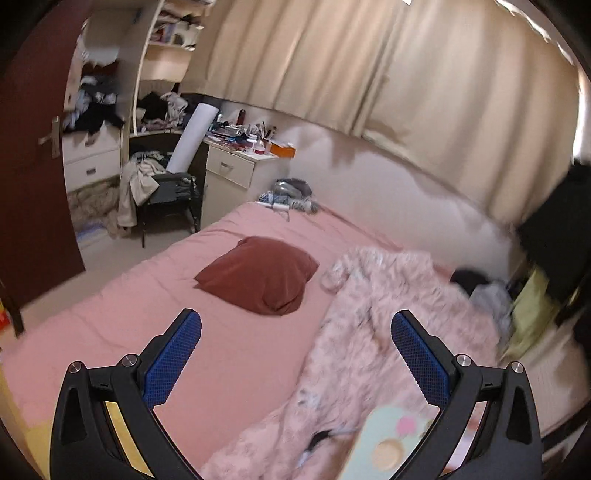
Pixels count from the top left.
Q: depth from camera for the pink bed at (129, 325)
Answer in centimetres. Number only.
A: 54.3
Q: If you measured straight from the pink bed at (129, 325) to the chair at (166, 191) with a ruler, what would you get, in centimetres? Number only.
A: 101.3
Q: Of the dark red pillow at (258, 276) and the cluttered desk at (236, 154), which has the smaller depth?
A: dark red pillow
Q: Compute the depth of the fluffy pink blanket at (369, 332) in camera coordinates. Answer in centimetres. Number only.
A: 81.5
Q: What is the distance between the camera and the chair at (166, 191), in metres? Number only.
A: 1.288
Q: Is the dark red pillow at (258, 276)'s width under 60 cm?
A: Yes.
